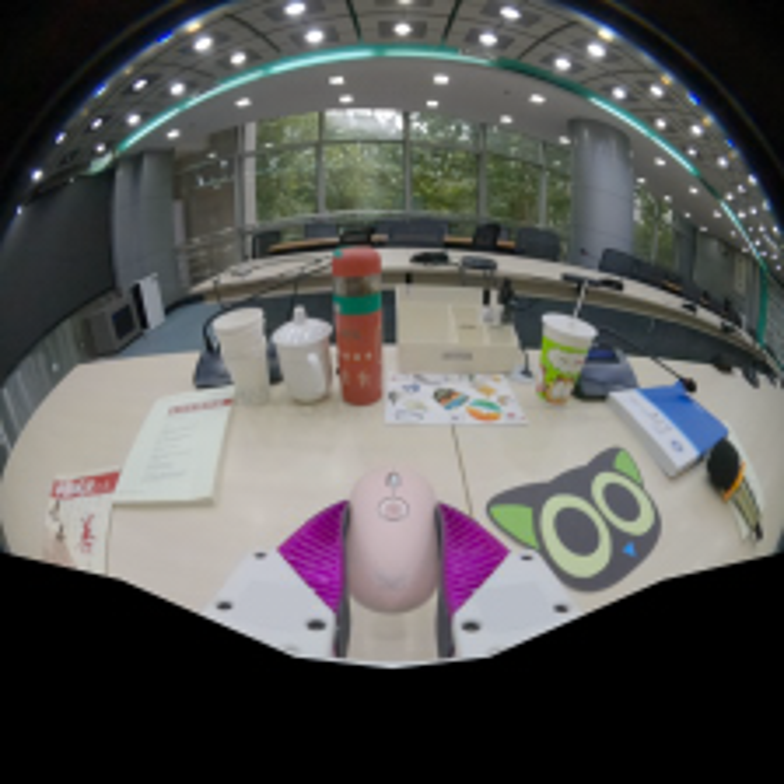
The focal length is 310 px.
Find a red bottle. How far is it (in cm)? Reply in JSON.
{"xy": [355, 271], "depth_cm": 35.9}
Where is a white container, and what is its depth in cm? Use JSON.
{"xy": [302, 344], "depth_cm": 39.5}
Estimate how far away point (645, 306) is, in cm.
148.9
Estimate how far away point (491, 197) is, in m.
4.309
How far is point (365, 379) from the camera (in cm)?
43.6
